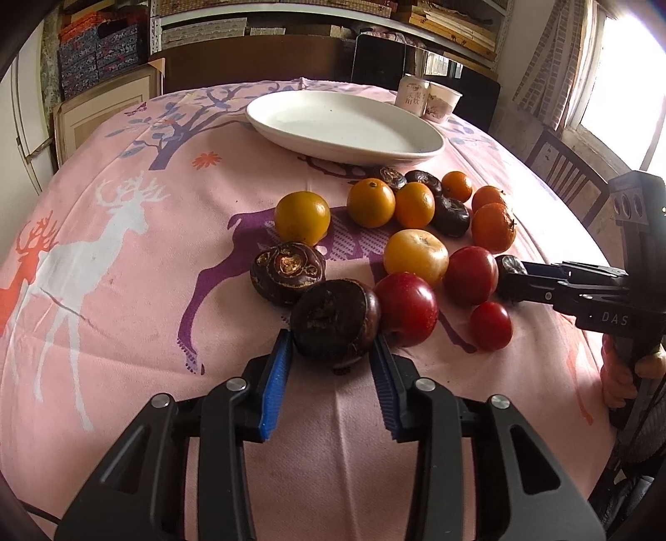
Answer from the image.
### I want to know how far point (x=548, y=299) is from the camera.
Somewhere near 12.7 centimetres.

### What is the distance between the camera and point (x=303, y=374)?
About 12.0 centimetres from the camera.

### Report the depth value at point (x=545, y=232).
It's 25.0 centimetres away.

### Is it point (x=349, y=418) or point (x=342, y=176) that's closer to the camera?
The nearer one is point (x=349, y=418).

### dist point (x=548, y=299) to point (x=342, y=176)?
The distance is about 20.8 centimetres.

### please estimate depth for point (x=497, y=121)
Point (x=497, y=121) sits about 114.6 centimetres away.

